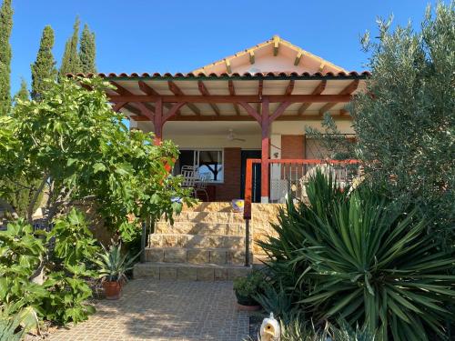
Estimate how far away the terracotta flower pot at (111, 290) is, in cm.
529.3
